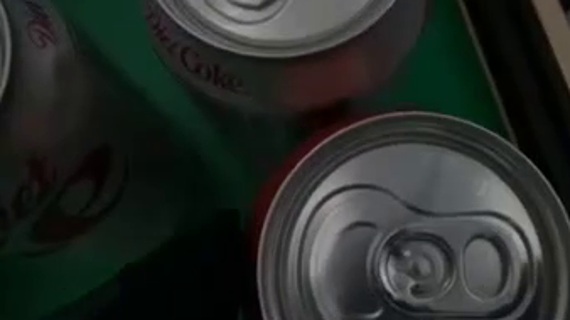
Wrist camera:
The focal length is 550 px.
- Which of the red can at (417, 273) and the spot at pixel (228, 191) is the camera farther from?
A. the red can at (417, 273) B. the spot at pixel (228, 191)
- B. the spot at pixel (228, 191)
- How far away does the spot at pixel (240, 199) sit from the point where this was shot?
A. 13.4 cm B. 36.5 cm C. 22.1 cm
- C. 22.1 cm
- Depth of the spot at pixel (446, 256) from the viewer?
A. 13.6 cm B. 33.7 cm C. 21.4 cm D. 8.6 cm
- D. 8.6 cm
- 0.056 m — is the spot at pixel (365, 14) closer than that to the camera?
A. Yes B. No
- B. No
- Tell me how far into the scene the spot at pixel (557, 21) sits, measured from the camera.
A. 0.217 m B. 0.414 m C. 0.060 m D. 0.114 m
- A. 0.217 m
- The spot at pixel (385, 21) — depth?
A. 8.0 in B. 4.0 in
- B. 4.0 in
